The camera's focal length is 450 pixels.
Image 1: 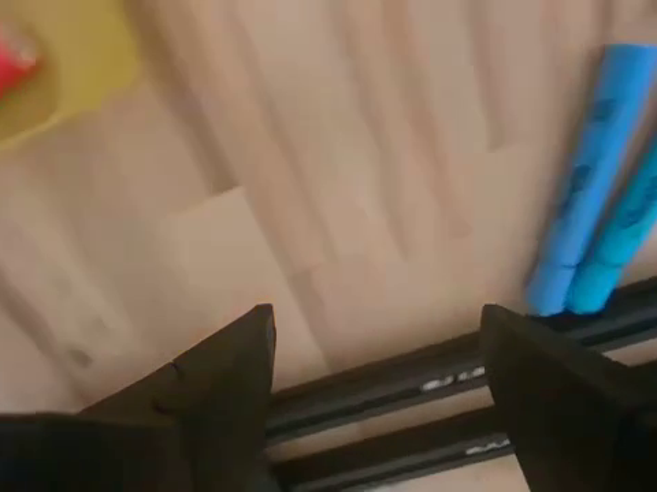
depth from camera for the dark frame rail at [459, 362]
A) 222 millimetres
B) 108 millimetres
A
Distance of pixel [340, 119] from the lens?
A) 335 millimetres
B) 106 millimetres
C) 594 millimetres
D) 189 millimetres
D
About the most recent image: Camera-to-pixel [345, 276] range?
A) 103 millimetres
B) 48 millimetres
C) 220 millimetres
C
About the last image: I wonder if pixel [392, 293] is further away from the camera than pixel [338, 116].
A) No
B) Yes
B
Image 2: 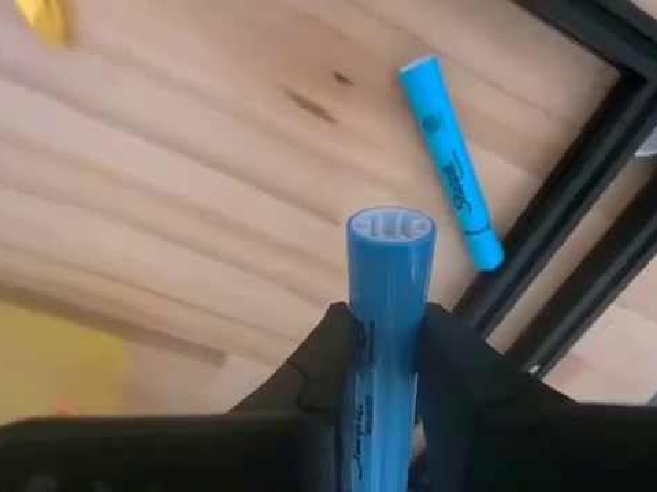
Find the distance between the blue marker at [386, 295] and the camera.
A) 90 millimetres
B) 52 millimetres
A
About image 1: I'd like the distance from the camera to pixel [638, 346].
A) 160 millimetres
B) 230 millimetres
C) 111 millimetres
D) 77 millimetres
B
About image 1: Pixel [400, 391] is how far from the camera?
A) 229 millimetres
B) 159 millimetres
A
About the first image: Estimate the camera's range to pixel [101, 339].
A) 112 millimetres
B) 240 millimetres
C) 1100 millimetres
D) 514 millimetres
B
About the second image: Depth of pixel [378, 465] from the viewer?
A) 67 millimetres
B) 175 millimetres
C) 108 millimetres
C
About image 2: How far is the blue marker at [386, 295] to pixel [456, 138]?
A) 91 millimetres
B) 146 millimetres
B
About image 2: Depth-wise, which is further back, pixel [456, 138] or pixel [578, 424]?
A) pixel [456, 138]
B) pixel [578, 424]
A
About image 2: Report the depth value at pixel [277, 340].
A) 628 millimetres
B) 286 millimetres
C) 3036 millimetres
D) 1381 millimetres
B
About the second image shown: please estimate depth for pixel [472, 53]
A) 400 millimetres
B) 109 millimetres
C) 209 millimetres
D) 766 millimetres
C
